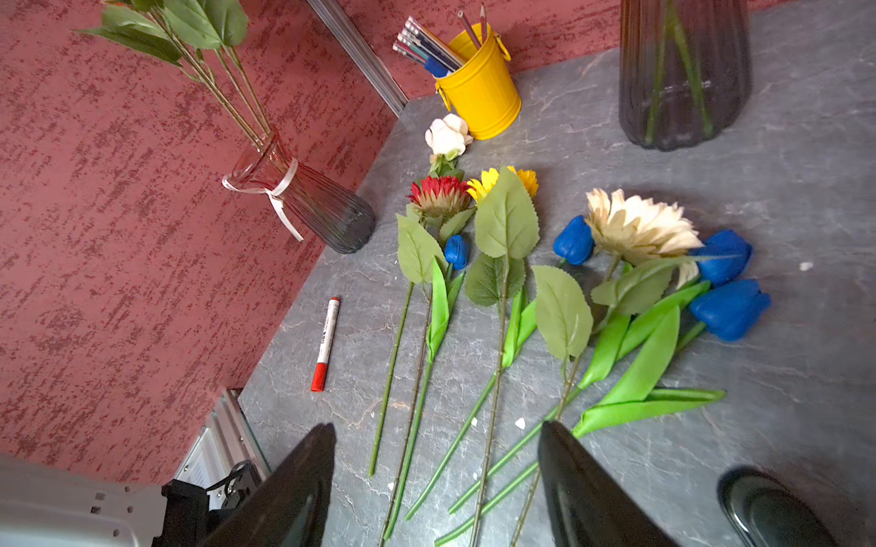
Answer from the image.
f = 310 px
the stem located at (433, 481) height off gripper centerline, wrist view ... down 23 cm
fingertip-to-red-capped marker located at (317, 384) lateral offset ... left 17 cm
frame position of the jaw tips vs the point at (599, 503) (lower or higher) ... higher
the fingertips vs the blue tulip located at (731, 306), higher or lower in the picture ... lower
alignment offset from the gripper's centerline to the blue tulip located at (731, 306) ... right 21 cm / down 3 cm
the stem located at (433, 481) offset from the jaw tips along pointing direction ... 12 cm
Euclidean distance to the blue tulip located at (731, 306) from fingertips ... 24 cm
